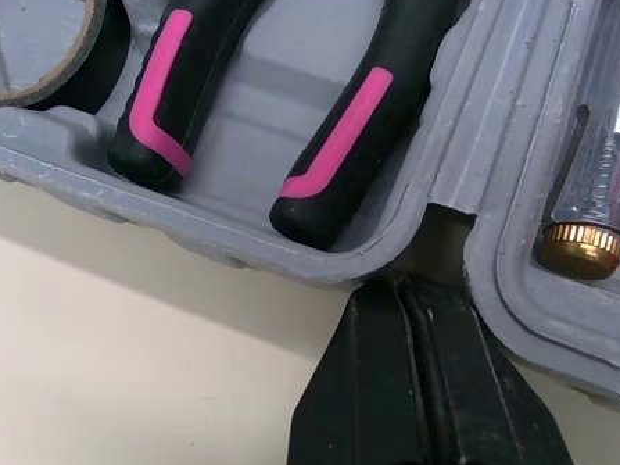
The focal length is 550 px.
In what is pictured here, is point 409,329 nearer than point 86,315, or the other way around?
point 409,329

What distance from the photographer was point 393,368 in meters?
0.067

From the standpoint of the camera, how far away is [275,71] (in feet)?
0.365

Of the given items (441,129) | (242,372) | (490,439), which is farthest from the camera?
(242,372)

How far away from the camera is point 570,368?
0.068 m

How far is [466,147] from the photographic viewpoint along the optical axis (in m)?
0.078

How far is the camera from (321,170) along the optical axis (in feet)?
0.291

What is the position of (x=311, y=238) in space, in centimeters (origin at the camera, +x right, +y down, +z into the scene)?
(0.0, 0.1, 8.9)

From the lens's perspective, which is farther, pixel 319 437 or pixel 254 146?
pixel 254 146

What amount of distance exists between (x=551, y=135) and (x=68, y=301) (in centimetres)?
9.4

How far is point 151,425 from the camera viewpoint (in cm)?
10.2

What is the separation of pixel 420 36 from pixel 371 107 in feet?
0.055

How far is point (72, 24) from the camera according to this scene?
11.5cm

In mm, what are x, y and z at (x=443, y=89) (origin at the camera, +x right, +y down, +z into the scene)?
(21, -22, 83)

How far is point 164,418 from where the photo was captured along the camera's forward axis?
0.102 meters

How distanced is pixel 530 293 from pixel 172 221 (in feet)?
0.173

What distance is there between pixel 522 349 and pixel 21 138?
0.280 ft

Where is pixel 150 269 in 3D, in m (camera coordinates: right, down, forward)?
(-0.031, 0.007, 0.110)

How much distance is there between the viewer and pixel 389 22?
97 millimetres

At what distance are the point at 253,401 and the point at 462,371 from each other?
0.047m

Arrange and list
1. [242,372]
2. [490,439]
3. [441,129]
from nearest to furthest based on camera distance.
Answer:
[490,439] → [441,129] → [242,372]

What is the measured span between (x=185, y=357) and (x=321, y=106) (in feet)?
0.181

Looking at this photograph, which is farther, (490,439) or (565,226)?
(565,226)
